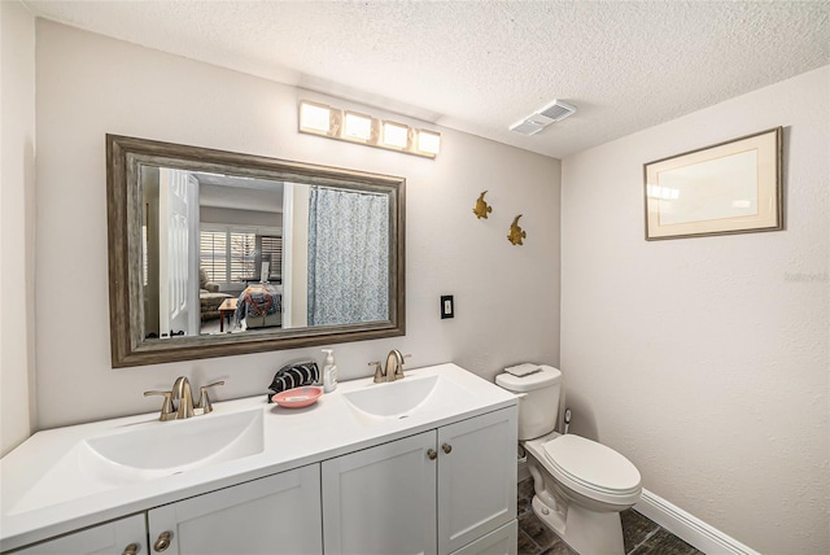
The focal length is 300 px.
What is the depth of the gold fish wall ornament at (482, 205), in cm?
186.1
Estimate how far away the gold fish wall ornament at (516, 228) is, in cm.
199.5
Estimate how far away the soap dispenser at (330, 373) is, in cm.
135.3
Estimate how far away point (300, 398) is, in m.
1.226
